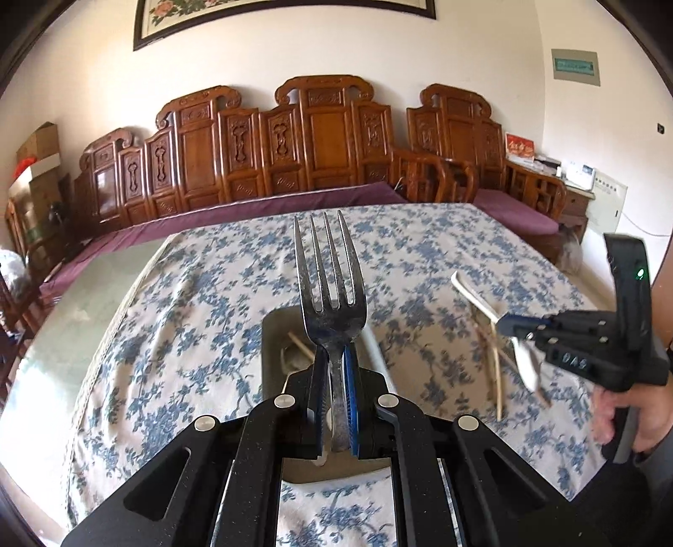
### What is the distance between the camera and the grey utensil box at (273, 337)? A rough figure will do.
0.31 m

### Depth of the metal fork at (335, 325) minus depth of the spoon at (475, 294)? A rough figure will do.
-0.12 m

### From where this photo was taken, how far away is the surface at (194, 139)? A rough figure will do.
1.08 m

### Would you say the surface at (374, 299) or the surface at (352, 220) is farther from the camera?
The surface at (352, 220)

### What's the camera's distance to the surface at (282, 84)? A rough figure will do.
1.05 m

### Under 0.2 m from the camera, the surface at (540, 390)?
No

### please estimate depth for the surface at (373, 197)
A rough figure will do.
1.14 m

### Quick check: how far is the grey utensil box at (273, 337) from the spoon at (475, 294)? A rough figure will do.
0.24 m

